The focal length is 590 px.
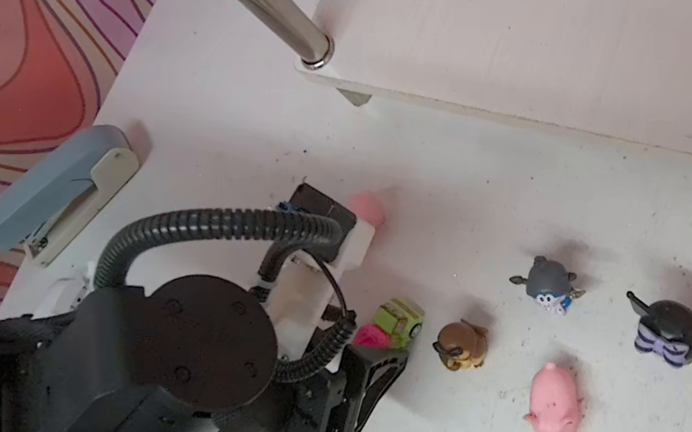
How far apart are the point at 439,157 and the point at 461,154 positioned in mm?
20

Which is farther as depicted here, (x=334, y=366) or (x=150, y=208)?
(x=150, y=208)

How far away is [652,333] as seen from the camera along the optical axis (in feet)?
1.005

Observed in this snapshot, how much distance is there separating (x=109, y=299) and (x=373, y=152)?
310mm

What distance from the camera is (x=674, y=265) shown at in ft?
1.178

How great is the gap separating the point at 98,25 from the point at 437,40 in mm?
485

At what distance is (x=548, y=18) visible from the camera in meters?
0.397

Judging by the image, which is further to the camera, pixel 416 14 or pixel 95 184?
pixel 95 184

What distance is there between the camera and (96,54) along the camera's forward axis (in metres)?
0.793

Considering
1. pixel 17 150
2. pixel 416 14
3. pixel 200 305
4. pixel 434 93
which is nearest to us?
pixel 200 305

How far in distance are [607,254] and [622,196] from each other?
42mm

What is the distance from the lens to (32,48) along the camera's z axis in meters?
0.748

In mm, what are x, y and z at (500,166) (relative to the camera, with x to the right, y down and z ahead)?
(123, -37, 456)

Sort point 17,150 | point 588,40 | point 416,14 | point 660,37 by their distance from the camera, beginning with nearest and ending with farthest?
point 660,37 < point 588,40 < point 416,14 < point 17,150

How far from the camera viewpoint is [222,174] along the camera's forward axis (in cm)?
61.8

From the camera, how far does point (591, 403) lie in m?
0.365

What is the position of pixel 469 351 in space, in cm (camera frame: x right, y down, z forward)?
(8.4, 8.5, 39.2)

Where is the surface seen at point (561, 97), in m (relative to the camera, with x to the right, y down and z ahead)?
(0.143, -0.075, 0.374)

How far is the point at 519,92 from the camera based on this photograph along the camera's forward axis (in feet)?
1.288

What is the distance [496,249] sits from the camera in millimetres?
437

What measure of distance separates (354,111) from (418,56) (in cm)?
11.7

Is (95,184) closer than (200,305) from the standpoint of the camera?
No

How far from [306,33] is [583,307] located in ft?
0.930
